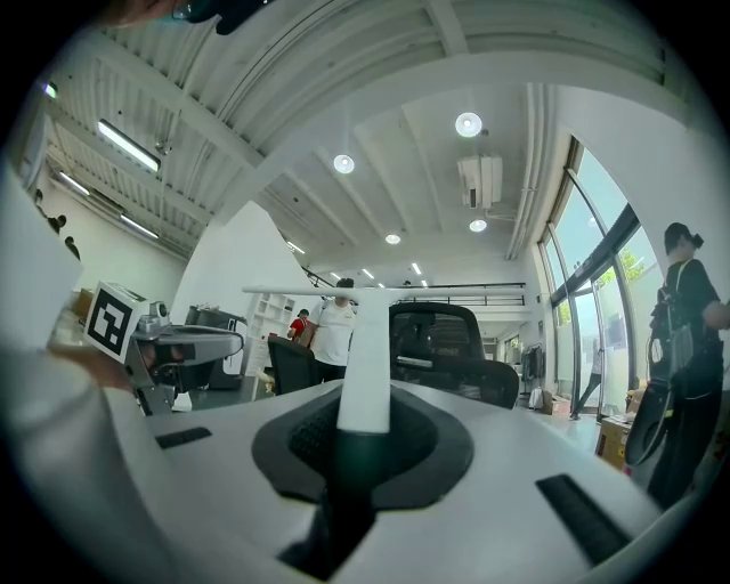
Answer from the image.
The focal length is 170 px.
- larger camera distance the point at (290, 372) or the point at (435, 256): The point at (435, 256).
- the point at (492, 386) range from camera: 34 centimeters.
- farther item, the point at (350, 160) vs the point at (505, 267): The point at (505, 267).
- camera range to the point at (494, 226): 439 centimeters.
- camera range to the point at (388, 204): 505 centimeters.
